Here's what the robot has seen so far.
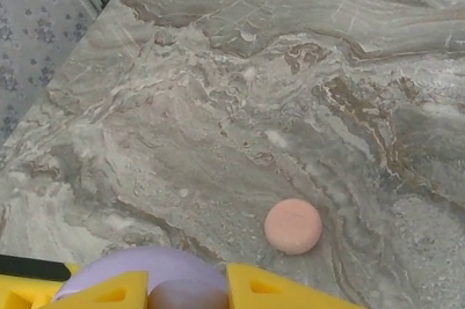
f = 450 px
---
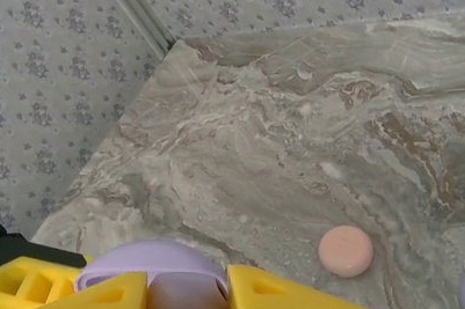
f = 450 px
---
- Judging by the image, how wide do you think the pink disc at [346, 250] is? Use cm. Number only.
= 4.9
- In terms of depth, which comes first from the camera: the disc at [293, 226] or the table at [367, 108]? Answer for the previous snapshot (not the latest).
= disc
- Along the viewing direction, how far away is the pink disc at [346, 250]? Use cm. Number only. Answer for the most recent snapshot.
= 41.6
